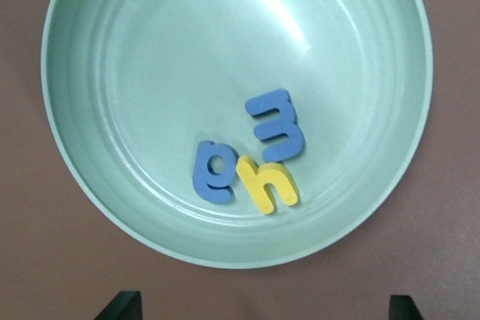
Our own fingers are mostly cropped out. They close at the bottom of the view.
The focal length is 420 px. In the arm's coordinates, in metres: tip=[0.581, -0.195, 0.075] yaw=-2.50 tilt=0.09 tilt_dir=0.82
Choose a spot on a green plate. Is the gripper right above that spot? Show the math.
Green plate: at (138, 22)
Where the gripper would land: (281, 267)
Error right in the picture: about -0.080 m
Error up in the picture: about 0.131 m
Picture right, in the arm's axes = (cos(yaw), sin(yaw)) = (cos(-2.50), sin(-2.50)) = (-0.801, -0.598)
Picture up, in the arm's axes = (-sin(yaw), cos(yaw)) = (0.598, -0.801)
Move = error right * picture right + error up * picture up = -0.080 * (-0.801, -0.598) + 0.131 * (0.598, -0.801) = (0.142, -0.057) m
Target = tip + move = (0.581, -0.195) + (0.142, -0.057) = (0.723, -0.252) m
Distance to move = sqrt(0.142^2 + (-0.057)^2) = 0.153 m
Lined up (within 0.02 m)? 0.153 >= 0.02, so no
